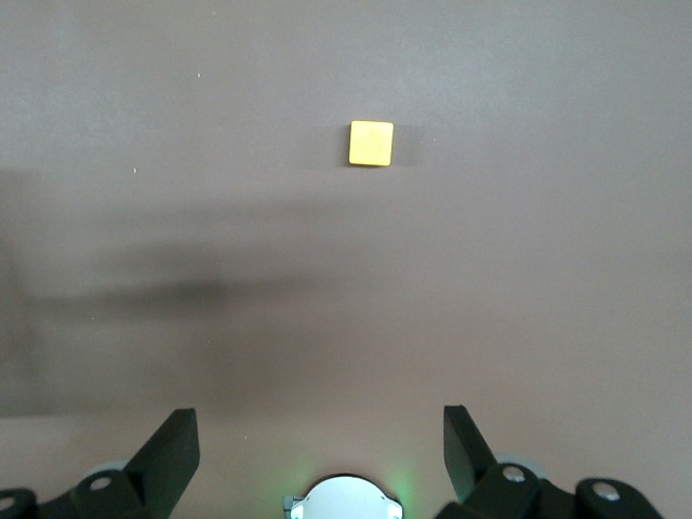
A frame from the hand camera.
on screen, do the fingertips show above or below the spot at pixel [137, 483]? above
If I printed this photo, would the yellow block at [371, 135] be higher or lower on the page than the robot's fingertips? higher
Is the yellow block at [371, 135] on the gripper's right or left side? right
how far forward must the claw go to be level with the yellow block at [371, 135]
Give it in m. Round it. 0.37 m
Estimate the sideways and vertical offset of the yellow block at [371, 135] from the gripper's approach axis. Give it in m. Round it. right by 0.04 m, then up by 0.17 m
